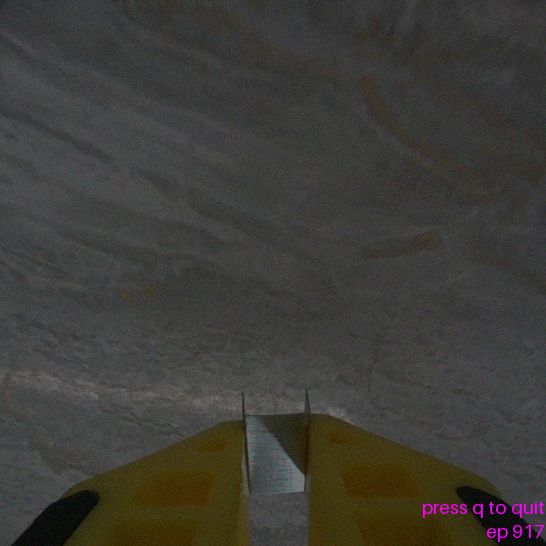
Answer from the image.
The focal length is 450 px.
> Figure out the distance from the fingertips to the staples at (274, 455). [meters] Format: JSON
{"result_m": 0.003}
